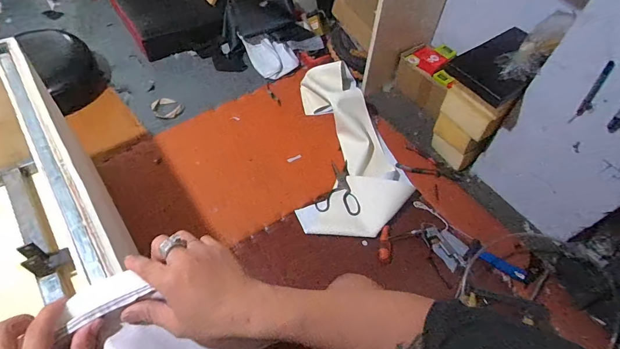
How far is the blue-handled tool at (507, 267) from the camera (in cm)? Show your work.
Edge pixels: (479, 255), (529, 280)
Real size across the line of sight ≈ 15.0 cm
Apparent size = sqrt((529 - 479)^2 + (280 - 255)^2) = 56 px
Focal length ≈ 360 px
Distance from the camera = focal length * real size / apparent size = 360 * 15.0 / 56 = 96.4 cm
